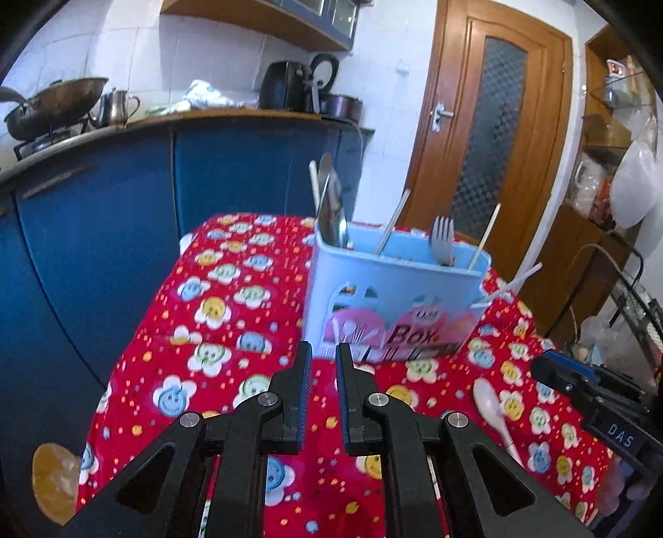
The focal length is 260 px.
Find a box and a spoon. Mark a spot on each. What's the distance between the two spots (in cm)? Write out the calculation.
Box: at (397, 305), depth ~ 20.1 cm
Spoon: at (487, 400), depth ~ 19.6 cm
Offset across the image ~ 14.0 cm
Depth offset = 20.1 - 19.6 = 0.5 cm
Total distance = sqrt(offset across the image**2 + depth offset**2) = sqrt(14.0**2 + 0.5**2) = 14.0 cm
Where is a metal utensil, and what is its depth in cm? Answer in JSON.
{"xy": [440, 240], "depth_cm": 23.0}
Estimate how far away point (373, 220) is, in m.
1.625
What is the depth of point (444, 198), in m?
1.313
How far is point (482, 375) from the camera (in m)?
0.230
